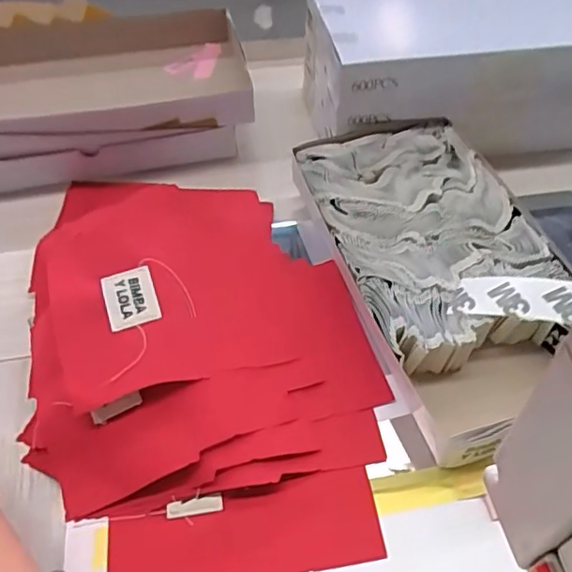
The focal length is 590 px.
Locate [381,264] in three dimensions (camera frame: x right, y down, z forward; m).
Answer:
(0.074, -0.016, 0.458)

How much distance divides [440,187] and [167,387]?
0.294 m

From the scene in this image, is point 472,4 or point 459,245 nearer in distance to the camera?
point 459,245

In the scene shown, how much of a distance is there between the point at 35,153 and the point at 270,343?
0.987ft

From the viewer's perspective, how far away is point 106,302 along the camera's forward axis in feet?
1.386

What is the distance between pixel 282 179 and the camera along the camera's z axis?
602mm

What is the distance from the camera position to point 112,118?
1.828 feet

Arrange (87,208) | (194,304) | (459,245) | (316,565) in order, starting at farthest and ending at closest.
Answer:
(87,208)
(459,245)
(194,304)
(316,565)

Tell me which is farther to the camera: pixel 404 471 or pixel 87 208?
pixel 87 208

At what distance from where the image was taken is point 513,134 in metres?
0.605

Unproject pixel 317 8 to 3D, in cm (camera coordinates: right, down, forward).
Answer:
(3.3, -27.9, 61.7)

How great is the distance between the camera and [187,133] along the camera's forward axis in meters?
0.595

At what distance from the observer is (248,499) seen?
0.369 meters

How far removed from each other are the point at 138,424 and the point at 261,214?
0.839ft

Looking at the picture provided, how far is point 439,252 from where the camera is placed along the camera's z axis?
0.466 metres

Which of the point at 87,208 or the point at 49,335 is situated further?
the point at 87,208

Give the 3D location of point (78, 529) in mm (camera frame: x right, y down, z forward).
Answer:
(-129, 152, 363)

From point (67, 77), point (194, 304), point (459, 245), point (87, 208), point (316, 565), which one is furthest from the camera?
point (67, 77)

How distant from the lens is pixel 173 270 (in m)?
0.444

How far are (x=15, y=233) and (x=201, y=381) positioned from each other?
10.45 inches

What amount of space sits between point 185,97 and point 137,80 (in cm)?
11.7

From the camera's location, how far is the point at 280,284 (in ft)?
1.633

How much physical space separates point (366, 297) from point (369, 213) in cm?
9.1
